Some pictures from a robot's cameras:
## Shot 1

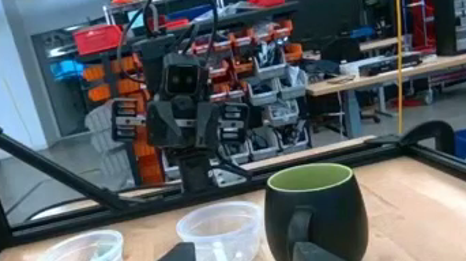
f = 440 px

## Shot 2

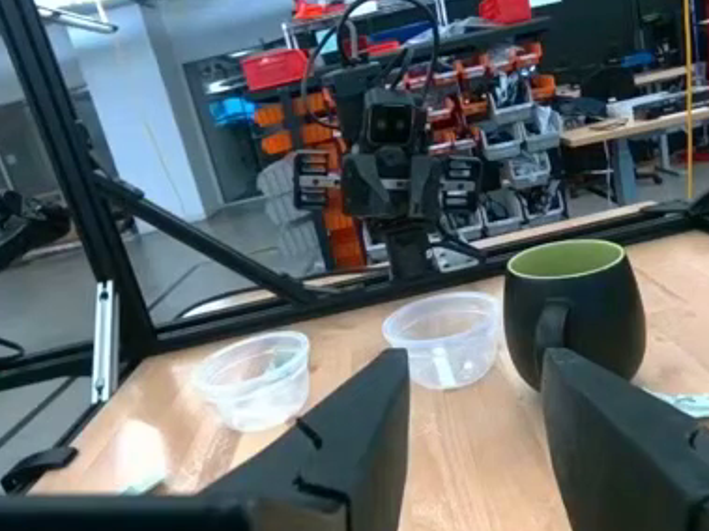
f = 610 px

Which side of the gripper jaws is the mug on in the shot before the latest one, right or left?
right

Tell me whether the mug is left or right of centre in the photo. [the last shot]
right

